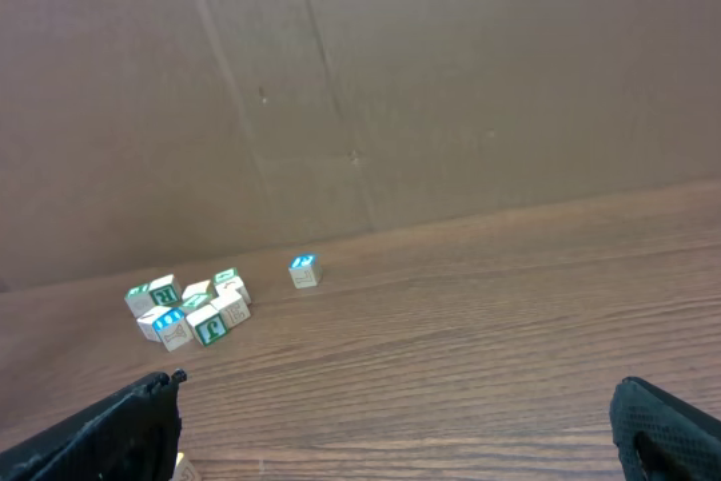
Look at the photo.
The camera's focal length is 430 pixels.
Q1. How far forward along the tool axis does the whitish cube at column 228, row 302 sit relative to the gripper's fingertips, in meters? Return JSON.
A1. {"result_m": 0.346}

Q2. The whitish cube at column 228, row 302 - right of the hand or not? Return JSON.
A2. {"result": false}

